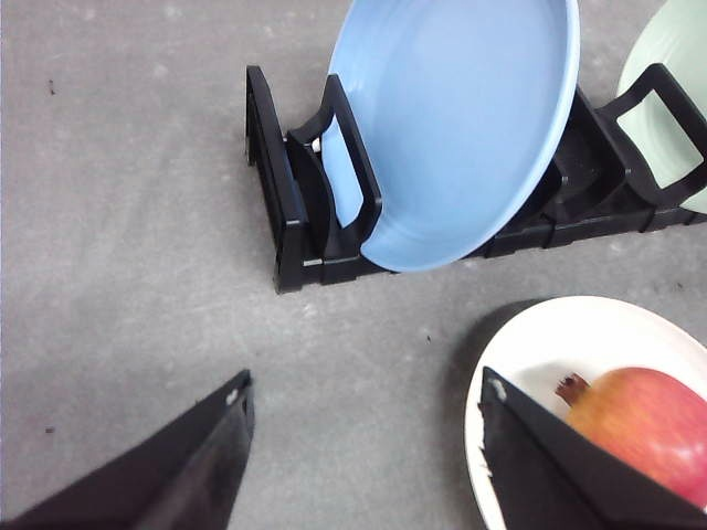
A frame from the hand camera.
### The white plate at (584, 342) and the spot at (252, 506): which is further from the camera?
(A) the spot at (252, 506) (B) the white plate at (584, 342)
(B) the white plate at (584, 342)

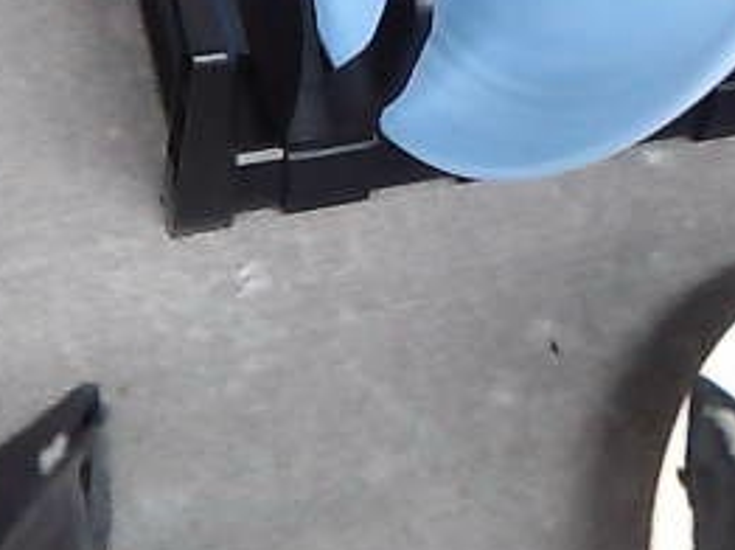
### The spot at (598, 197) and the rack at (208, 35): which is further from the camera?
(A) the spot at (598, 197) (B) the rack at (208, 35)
(A) the spot at (598, 197)

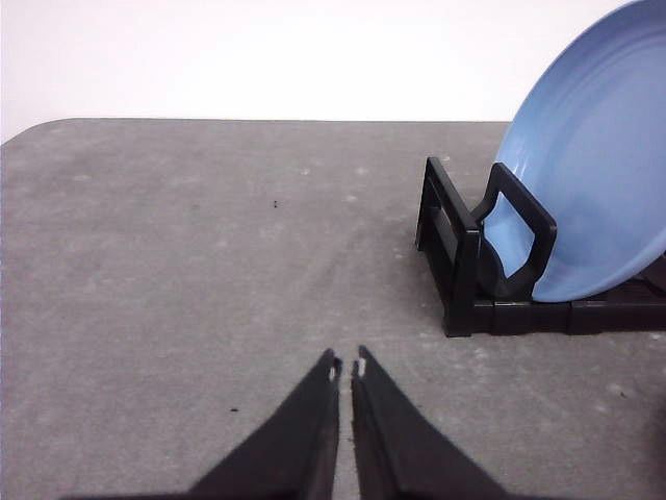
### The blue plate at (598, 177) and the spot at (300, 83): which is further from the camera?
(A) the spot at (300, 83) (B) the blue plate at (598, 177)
(A) the spot at (300, 83)

